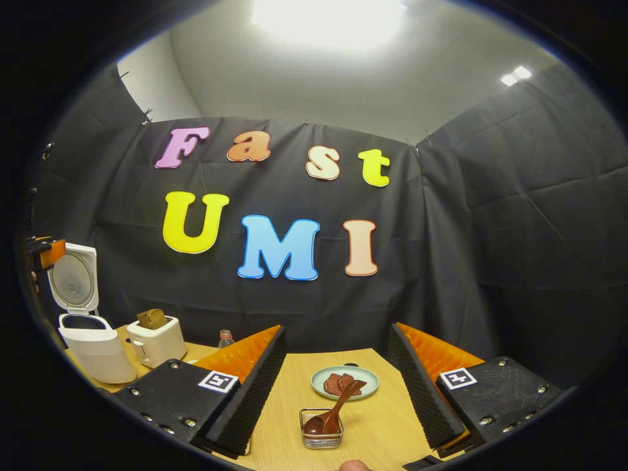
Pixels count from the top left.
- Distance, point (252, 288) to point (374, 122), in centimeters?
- 260 cm.
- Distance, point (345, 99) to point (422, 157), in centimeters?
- 150 cm.
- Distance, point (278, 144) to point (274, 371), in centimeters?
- 119 cm.
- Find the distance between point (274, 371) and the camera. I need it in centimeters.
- 11 cm.
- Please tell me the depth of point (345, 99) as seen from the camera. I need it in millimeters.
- 1989 mm.
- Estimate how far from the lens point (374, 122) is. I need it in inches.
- 90 in.
